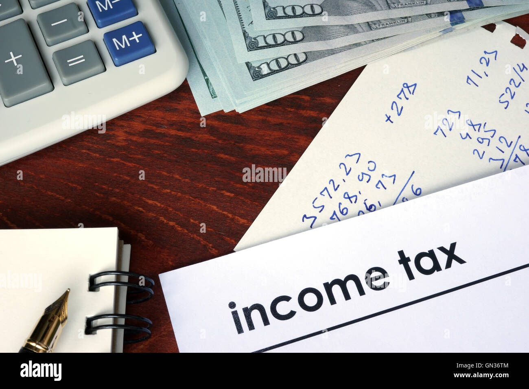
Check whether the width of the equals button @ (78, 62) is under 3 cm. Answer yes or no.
yes
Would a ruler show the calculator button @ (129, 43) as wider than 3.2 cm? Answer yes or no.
no
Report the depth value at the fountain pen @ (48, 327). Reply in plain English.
The z-distance from the camera to the fountain pen @ (48, 327) is 18 cm.
